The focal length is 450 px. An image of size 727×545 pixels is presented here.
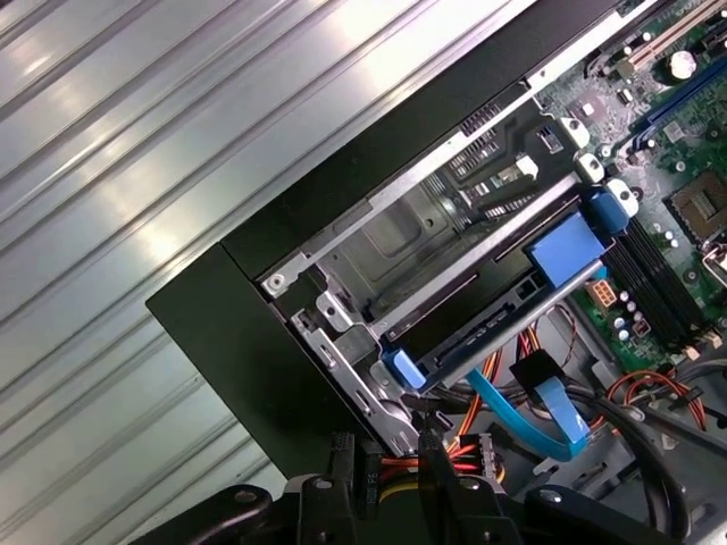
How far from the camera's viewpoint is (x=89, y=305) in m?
0.331

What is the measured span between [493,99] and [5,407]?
0.390 metres

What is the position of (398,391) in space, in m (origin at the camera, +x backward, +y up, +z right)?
(-0.181, -0.045, 0.014)

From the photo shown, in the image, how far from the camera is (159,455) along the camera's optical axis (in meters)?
0.335

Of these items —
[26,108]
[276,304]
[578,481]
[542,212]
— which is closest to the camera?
[276,304]

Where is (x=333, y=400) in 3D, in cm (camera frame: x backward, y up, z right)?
(-16.4, -4.5, -1.1)

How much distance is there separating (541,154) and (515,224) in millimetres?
45

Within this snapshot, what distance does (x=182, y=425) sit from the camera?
33.5 centimetres

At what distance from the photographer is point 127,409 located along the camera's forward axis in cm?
33.3

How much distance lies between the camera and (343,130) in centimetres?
33.5

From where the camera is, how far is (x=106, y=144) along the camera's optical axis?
0.327 metres

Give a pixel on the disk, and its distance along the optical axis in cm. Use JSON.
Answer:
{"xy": [491, 332], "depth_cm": 19.3}

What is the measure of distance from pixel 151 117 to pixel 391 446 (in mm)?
293

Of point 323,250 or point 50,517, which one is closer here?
point 323,250

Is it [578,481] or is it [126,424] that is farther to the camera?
[126,424]

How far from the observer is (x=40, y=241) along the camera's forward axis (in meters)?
0.328

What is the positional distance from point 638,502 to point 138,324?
1.266ft

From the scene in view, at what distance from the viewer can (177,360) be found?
334 millimetres
